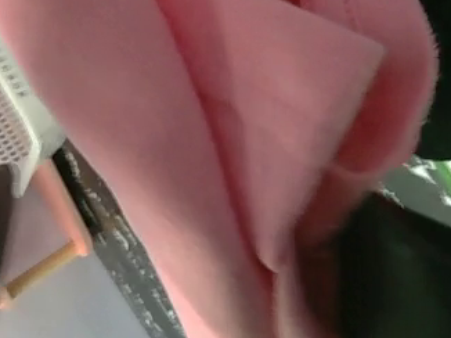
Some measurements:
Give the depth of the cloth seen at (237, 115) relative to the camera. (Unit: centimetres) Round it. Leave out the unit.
10

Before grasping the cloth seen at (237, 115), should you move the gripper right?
yes

